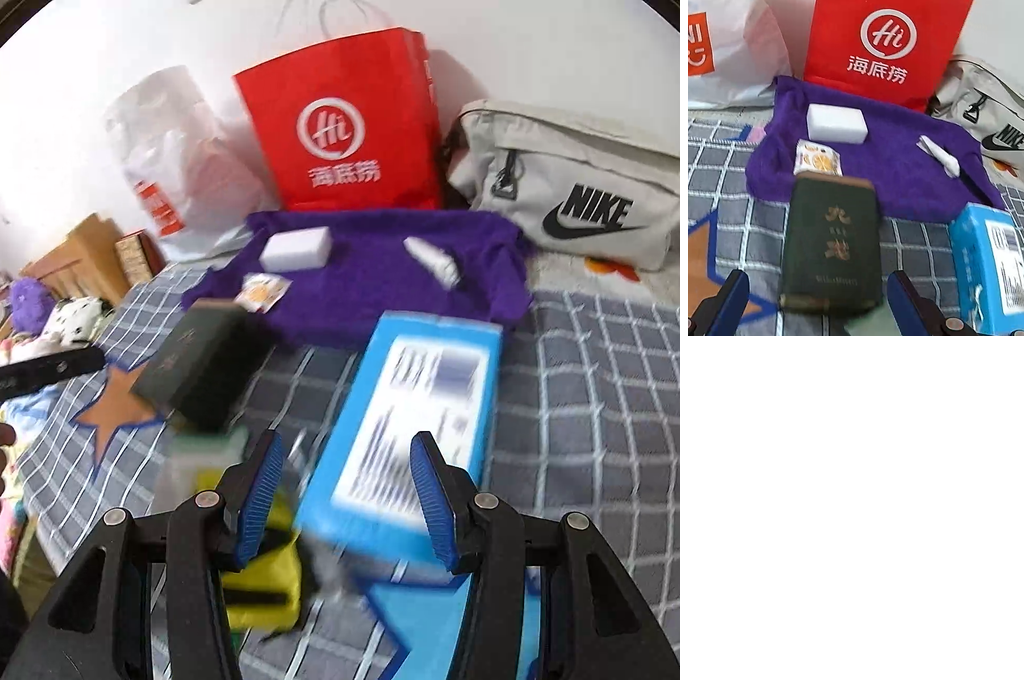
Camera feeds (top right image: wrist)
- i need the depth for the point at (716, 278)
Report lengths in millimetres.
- 187 millimeters
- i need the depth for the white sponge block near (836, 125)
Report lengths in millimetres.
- 341 millimeters
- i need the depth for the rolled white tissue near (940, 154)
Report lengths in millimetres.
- 390 millimeters
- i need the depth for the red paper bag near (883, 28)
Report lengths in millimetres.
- 336 millimeters
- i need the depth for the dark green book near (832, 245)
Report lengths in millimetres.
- 185 millimeters
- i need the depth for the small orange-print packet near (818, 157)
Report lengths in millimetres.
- 315 millimeters
